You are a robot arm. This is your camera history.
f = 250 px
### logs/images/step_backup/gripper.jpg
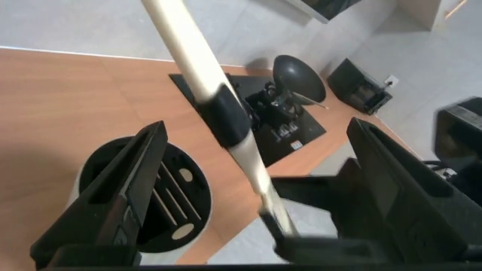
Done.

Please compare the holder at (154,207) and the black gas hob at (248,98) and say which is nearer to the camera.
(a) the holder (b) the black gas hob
a
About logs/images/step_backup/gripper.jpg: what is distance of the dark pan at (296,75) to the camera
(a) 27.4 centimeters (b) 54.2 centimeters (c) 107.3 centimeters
c
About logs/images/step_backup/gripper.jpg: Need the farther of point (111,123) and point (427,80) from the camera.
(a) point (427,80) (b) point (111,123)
a
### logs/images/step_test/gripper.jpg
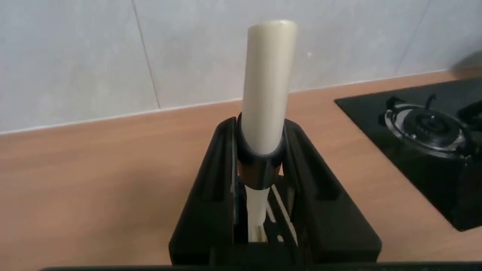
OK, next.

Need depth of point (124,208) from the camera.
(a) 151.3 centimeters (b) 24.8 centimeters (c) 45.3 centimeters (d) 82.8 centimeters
c
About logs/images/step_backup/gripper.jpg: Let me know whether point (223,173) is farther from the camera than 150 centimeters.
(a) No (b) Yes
a
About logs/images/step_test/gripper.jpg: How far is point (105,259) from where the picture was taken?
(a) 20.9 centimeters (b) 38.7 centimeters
b
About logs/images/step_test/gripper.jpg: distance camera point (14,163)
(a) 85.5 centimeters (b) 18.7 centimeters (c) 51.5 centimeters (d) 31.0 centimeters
c
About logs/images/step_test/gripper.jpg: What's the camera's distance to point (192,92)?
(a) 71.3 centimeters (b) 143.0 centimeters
a
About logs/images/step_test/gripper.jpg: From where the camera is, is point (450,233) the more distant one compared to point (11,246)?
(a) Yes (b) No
a
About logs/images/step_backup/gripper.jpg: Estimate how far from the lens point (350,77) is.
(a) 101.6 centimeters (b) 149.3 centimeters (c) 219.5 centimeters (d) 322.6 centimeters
b
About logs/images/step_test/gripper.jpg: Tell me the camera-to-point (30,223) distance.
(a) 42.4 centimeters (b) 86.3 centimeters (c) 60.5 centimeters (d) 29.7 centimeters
a
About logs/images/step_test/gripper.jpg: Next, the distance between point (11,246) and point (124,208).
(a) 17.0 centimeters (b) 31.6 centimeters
a
